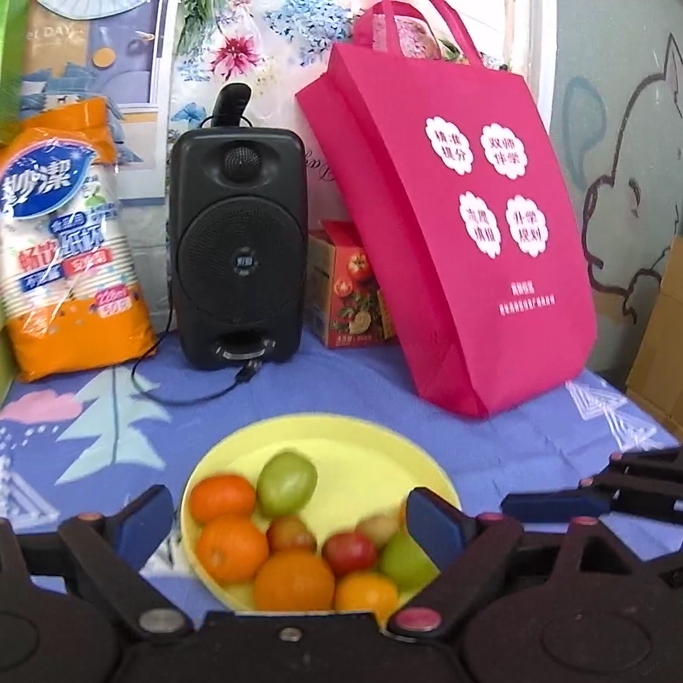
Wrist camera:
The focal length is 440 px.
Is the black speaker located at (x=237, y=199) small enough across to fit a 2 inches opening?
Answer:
no
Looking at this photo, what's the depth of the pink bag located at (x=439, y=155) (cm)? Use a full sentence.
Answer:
The pink bag located at (x=439, y=155) is at a depth of 38.4 centimetres.
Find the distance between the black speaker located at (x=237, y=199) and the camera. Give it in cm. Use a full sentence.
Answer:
The camera sees the black speaker located at (x=237, y=199) at a depth of 34.9 centimetres.
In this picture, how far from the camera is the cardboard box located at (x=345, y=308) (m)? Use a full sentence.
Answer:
The camera is separated from the cardboard box located at (x=345, y=308) by 0.447 metres.
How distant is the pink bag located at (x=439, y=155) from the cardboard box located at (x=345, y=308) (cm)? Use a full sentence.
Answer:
distance from the cardboard box located at (x=345, y=308) to the pink bag located at (x=439, y=155) is roughly 19.3 centimetres
